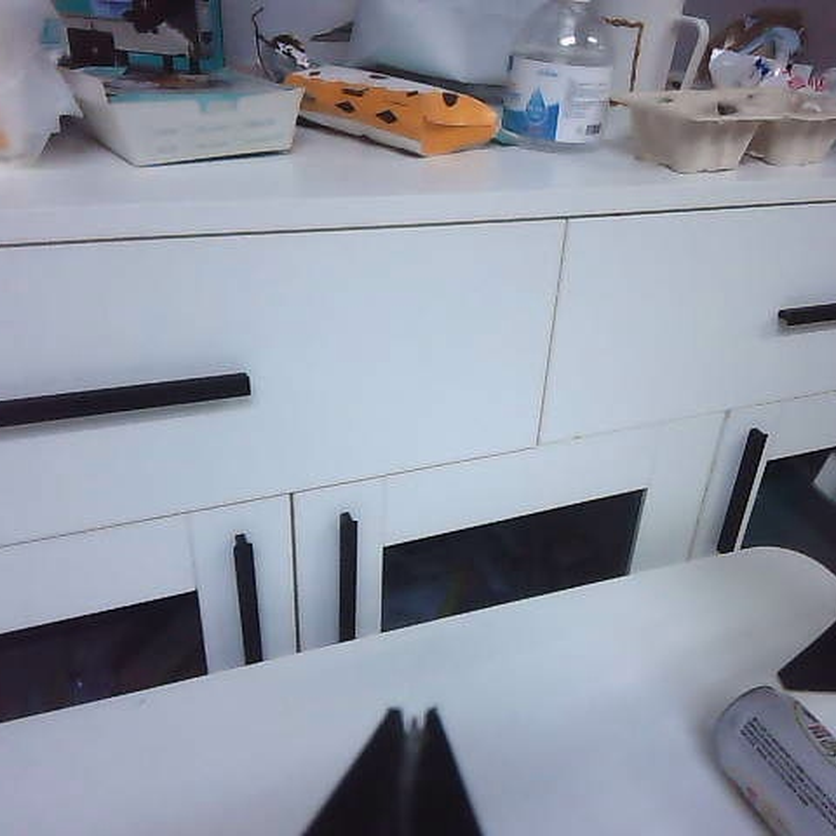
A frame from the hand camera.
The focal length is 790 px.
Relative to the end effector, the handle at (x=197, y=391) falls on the left.
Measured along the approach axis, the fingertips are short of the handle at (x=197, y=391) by 15 inches.
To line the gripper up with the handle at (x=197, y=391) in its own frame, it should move 7 inches to the left and 6 inches down.
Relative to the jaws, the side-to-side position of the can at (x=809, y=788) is 8 inches to the right.
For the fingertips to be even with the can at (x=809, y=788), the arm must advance 9 inches.
